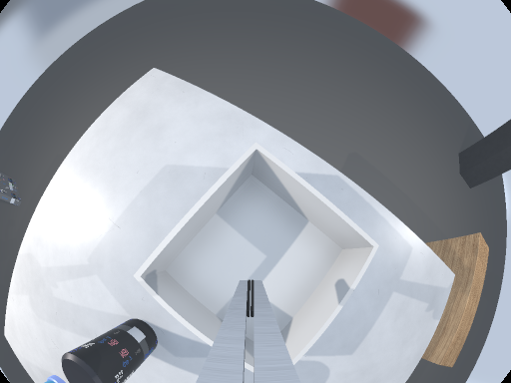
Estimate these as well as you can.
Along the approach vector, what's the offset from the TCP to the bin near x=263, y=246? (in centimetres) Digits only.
9.8

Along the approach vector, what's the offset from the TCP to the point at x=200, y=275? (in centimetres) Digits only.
7.6

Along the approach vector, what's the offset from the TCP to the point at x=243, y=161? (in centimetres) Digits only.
6.7

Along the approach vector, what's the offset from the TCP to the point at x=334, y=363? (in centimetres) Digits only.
3.0

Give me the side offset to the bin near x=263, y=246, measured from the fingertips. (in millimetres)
right: 15

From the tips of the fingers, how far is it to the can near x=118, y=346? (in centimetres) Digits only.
15.4

